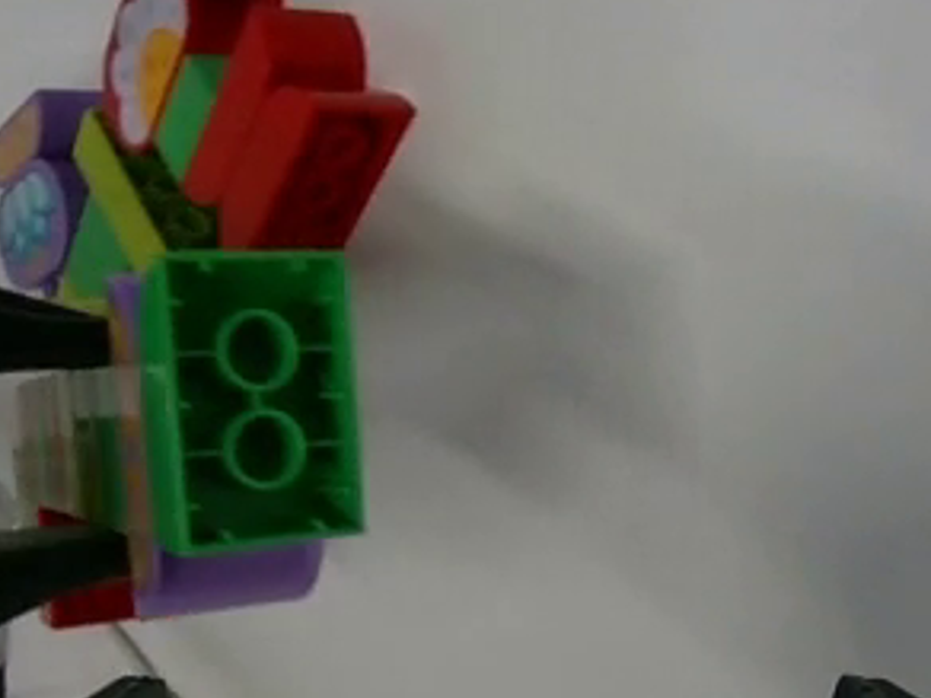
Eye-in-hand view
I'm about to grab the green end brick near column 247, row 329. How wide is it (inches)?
approximately 1.3 inches

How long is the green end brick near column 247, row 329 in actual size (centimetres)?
approximately 4.7 centimetres

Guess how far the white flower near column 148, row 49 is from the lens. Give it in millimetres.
approximately 361 millimetres

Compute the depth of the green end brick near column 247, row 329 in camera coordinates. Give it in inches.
approximately 8.0 inches

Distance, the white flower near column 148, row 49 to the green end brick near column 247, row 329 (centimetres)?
approximately 20.0 centimetres

